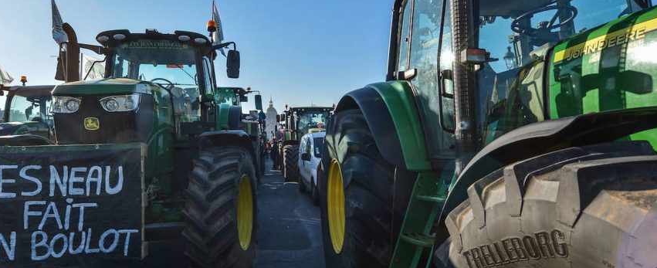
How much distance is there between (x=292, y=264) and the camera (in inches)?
170

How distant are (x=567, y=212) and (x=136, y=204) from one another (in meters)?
2.70

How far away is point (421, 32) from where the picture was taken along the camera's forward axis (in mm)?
2886

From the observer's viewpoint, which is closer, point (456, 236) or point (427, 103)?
point (456, 236)

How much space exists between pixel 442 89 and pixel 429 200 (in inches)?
25.3

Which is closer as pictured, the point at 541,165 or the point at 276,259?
the point at 541,165

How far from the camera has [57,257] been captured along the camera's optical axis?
2.75 meters

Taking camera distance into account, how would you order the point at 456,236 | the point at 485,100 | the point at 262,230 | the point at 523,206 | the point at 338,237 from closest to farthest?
1. the point at 523,206
2. the point at 456,236
3. the point at 485,100
4. the point at 338,237
5. the point at 262,230

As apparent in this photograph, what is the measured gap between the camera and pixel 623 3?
224 cm

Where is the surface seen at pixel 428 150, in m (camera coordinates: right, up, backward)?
(0.64, -0.11, -2.63)

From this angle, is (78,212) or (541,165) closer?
(541,165)

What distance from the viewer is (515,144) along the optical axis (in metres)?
1.55

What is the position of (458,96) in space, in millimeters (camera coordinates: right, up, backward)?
(669, 196, -2129)

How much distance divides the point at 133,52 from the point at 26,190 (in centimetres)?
252

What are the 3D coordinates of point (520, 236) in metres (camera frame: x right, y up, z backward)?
(0.59, -0.32, -1.28)

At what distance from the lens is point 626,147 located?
1.32m

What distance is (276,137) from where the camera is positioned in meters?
17.7

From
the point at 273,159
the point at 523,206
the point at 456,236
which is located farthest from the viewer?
the point at 273,159

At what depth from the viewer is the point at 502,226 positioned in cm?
135

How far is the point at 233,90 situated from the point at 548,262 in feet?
49.9

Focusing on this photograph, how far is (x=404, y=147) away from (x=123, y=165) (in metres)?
1.96

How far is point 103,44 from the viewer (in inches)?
190

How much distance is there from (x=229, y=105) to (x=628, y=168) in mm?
6021
